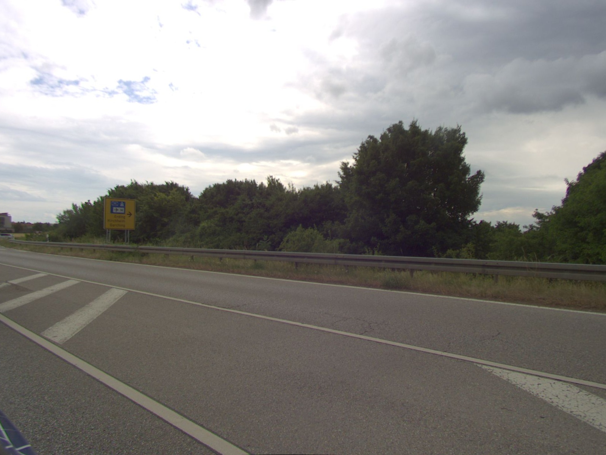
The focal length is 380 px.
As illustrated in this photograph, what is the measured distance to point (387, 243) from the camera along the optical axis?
67.2 feet

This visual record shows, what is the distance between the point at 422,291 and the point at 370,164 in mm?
13131

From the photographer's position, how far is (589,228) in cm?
1199

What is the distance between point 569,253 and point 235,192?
2683cm

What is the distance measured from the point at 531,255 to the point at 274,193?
18.2 m

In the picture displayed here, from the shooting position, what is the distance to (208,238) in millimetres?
29496

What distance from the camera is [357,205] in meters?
23.0

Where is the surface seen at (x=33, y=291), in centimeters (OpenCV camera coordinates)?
(-694, 160, 952)

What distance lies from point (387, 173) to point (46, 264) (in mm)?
18081

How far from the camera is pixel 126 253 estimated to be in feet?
64.0

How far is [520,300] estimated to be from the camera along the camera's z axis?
757 centimetres

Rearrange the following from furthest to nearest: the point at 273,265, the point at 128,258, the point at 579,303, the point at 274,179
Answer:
the point at 274,179, the point at 128,258, the point at 273,265, the point at 579,303

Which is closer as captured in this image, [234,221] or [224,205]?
[234,221]

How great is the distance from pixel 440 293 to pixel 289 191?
960 inches

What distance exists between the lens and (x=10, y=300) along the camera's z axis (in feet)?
26.8

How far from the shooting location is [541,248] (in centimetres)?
1337

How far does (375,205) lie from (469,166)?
5.41 meters

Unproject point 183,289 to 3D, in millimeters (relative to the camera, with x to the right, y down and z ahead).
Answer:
(-3126, 1565, 9757)

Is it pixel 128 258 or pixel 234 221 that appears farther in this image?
pixel 234 221

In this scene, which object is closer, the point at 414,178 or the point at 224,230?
the point at 414,178

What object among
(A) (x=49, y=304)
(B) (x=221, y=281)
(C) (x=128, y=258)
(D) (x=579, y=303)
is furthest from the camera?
(C) (x=128, y=258)

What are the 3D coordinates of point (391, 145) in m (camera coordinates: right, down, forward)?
(4.73, -4.27, 20.34)

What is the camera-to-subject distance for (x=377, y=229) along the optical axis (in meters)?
23.2
